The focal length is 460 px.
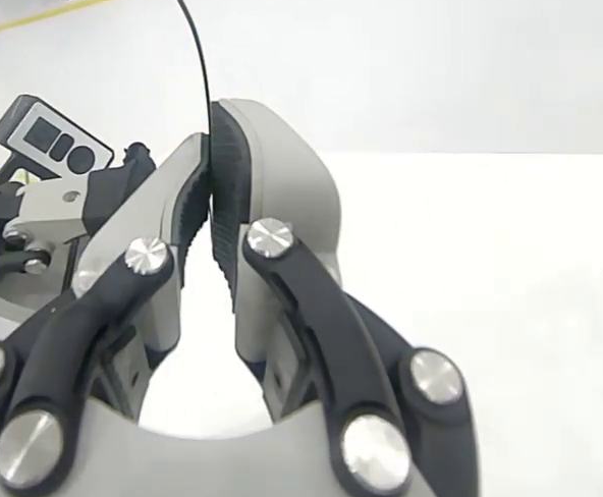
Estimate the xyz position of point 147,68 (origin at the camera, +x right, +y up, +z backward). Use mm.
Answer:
(-749, 868, -2005)

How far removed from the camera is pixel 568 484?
351mm

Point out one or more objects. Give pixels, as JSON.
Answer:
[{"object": "thin black zip tie", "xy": [187, 22]}]

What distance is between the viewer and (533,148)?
47.49 inches

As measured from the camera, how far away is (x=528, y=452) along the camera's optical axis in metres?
0.364

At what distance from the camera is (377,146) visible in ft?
4.480

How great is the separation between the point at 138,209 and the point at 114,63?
2475 mm

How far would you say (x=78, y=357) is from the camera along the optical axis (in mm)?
68

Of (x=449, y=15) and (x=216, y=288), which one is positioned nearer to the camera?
(x=216, y=288)

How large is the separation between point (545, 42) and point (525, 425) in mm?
1278

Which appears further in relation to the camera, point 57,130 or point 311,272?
point 57,130

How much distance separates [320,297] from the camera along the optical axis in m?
0.079

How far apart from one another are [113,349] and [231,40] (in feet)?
6.640

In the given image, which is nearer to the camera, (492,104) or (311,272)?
(311,272)

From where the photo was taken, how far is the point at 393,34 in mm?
1527

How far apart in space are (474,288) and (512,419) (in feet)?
0.289

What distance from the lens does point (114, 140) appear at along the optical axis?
1.843 metres

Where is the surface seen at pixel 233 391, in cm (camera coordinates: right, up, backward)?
(-6.5, -12.1, -44.3)
